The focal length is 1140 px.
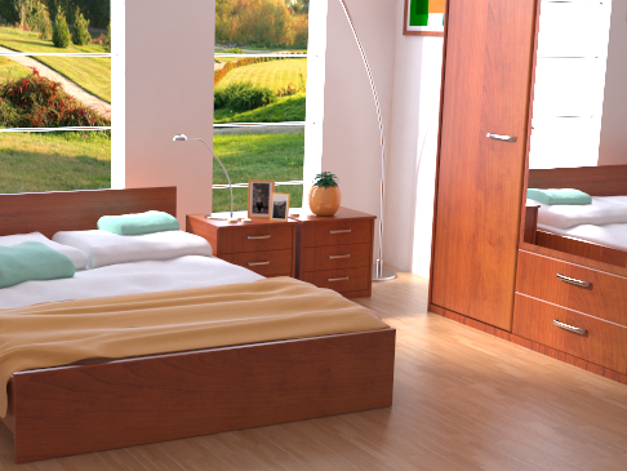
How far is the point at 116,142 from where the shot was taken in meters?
5.98

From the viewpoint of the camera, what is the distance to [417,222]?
6556mm

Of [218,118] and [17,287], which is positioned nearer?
[17,287]

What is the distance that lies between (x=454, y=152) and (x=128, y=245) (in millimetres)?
1598

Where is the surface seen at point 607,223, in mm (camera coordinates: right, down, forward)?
(1162, -44, 4669)

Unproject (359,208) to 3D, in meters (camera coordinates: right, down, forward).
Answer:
(0.26, -0.16, 6.71)

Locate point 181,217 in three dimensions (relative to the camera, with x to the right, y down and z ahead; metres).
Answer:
(-0.71, -0.10, 6.13)

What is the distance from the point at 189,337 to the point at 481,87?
209 centimetres

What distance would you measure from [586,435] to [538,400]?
1.25ft

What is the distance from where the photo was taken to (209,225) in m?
5.53

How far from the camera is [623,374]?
4648 millimetres

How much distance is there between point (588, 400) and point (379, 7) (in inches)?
116

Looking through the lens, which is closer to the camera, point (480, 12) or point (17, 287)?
point (17, 287)

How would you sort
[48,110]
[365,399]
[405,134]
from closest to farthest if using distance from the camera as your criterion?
[365,399] → [405,134] → [48,110]

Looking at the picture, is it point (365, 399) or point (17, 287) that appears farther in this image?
point (17, 287)

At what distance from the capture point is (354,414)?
4138 mm

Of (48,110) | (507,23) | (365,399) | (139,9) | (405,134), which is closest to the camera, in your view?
(365,399)

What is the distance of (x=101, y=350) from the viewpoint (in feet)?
12.1

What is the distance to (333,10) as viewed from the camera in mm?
6397

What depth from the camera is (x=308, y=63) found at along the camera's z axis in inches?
259

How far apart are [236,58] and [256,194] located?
2.66 meters

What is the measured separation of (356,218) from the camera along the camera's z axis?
5.85 metres

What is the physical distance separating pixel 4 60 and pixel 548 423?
486 centimetres
